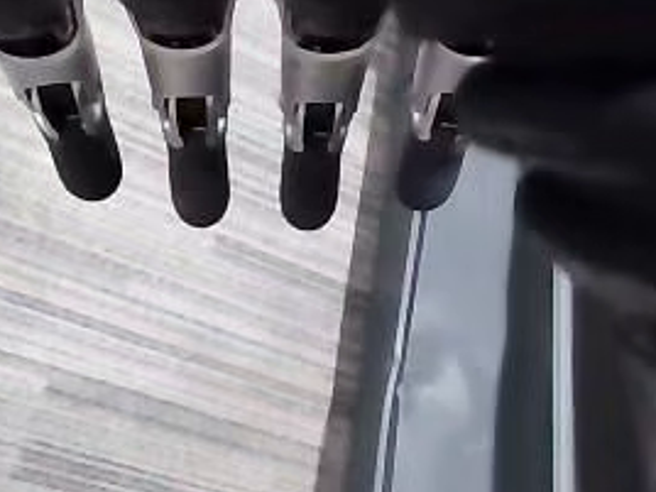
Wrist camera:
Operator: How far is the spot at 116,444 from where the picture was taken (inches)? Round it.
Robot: 24 inches.
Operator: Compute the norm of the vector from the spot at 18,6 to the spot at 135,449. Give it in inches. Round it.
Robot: 22 inches.
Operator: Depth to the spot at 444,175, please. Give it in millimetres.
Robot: 178 millimetres.
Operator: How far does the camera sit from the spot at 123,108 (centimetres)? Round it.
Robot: 75 centimetres.
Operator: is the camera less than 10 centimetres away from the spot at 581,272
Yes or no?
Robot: Yes.
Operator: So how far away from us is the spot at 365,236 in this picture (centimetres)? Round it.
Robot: 83 centimetres.
